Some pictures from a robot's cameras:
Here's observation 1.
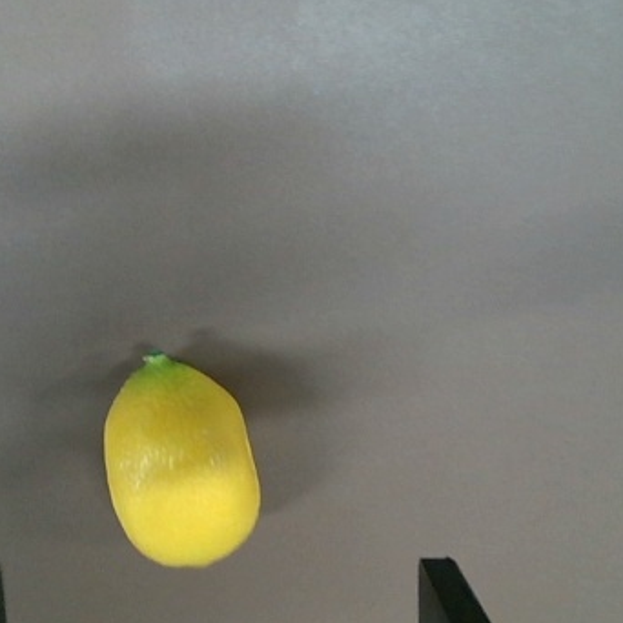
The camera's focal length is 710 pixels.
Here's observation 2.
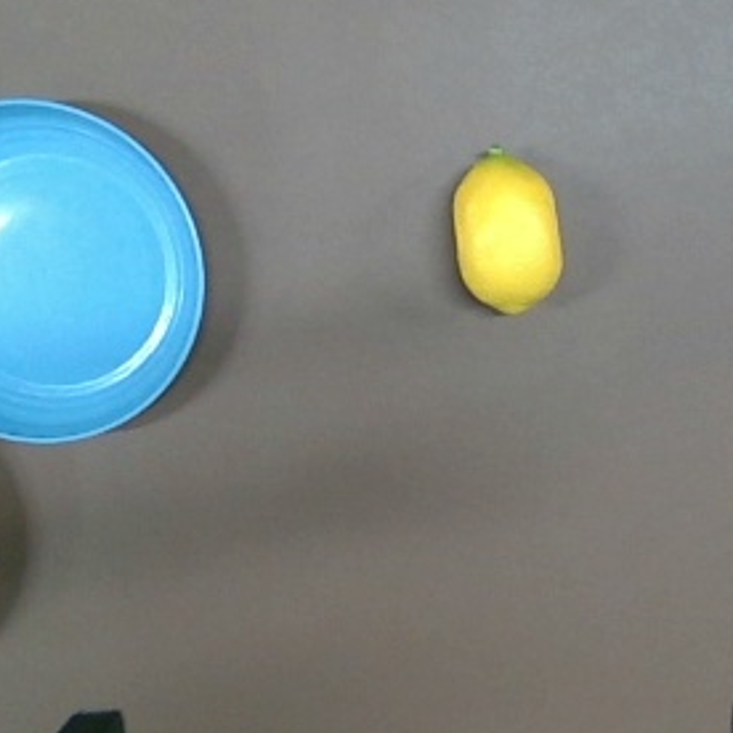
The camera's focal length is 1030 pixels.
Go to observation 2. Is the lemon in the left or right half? right
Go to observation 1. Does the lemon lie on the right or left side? left
